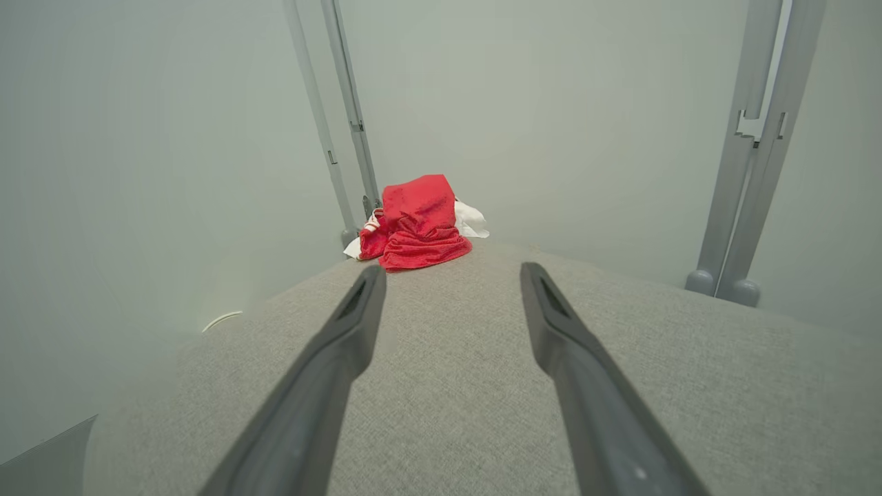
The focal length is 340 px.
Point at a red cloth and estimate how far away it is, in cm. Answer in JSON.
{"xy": [408, 235], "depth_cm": 46.8}
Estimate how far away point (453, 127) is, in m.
0.86
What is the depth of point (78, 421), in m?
0.64
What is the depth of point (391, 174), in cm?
113.2
